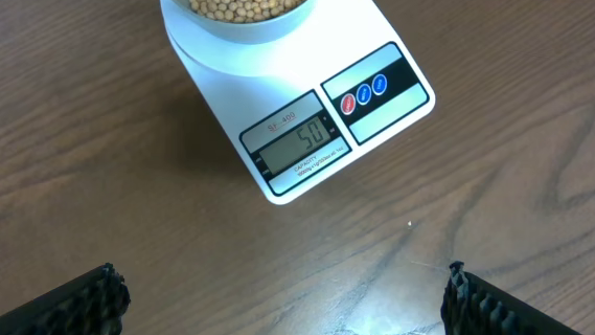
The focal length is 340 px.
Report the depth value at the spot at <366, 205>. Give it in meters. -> Depth: 0.266 meters.
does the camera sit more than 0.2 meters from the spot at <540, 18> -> Yes
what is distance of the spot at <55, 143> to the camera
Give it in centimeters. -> That's 27.2 centimeters.
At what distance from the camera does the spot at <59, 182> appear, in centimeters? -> It's roughly 26.7 centimeters from the lens.
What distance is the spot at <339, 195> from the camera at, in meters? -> Its depth is about 0.267 meters.
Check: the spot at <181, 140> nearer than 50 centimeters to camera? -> Yes
